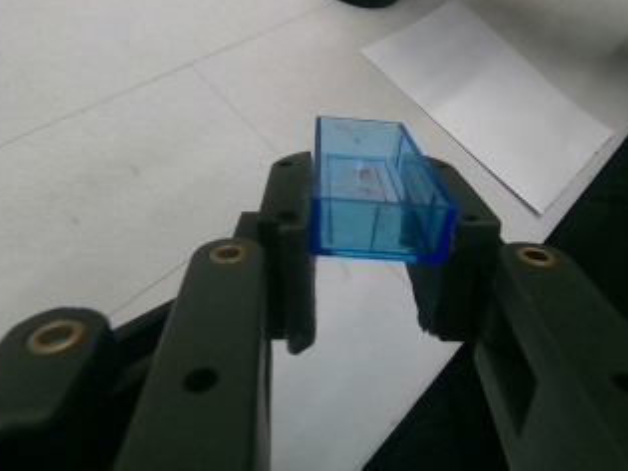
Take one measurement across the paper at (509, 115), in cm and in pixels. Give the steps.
Physical size ~ 14.3 cm
Edges: (409, 28), (575, 172)
Apparent size = sqrt((575 - 409)**2 + (172 - 28)**2) = 220 px
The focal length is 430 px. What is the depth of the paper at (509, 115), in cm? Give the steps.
Depth = focal length * physical size / apparent size = 430 * 14.3 / 220 = 27.9 cm
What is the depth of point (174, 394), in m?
0.052
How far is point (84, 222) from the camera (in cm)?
17.9
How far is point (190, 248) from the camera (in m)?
0.186
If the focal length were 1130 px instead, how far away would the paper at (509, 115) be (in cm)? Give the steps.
Depth = focal length * physical size / apparent size = 1130 * 14.3 / 220 = 73.5 cm
